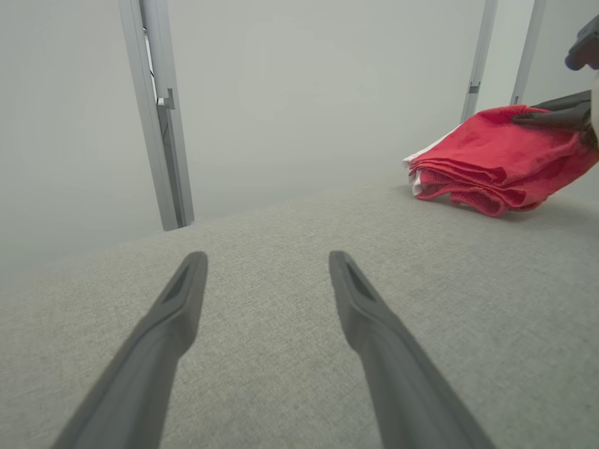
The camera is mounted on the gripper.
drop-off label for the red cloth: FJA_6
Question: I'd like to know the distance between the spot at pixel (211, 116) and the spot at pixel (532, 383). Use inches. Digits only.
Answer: 23.3

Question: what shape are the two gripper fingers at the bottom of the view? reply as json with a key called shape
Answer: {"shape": "long and tapered"}

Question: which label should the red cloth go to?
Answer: the red cloth should go to FJA_6.

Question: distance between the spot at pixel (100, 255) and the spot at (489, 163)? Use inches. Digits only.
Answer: 15.8

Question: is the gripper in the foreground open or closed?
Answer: open

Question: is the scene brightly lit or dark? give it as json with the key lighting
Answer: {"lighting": "bright"}

